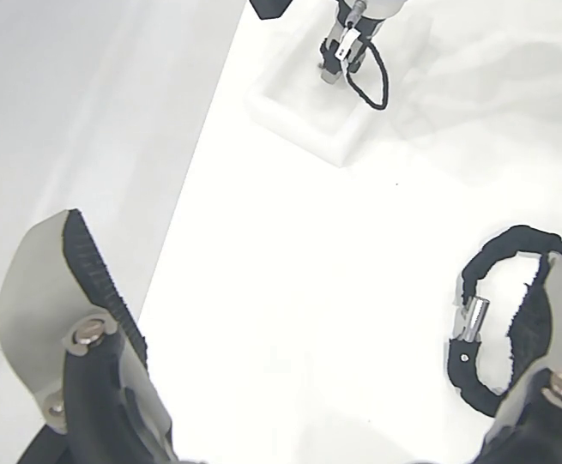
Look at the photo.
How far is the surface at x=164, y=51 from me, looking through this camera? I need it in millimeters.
1492 millimeters
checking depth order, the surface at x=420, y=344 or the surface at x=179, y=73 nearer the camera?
The surface at x=420, y=344
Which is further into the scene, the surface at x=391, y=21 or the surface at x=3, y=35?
The surface at x=3, y=35
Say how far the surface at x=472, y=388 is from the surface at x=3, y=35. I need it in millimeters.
2039 millimeters
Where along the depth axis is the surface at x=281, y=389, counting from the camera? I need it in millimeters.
472 millimeters
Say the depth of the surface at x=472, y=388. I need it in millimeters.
425 millimeters
